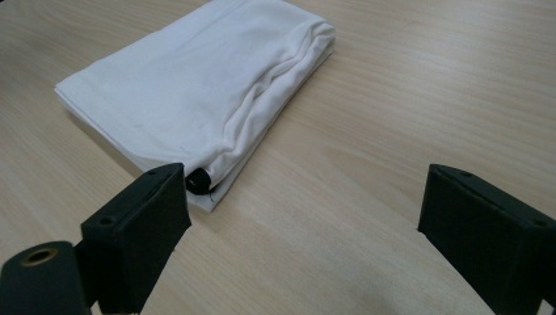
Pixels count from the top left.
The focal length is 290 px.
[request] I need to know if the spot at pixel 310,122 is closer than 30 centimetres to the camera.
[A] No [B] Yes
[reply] B
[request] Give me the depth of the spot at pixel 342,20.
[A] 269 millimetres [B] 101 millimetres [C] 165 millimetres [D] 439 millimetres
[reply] A
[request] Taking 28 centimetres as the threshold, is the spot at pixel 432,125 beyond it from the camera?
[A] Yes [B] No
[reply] B
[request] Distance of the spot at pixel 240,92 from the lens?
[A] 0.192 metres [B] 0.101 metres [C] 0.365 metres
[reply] A
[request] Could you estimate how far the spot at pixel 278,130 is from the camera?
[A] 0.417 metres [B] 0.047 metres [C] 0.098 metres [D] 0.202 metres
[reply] D
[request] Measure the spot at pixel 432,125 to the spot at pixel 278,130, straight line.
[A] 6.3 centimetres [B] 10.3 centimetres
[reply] B
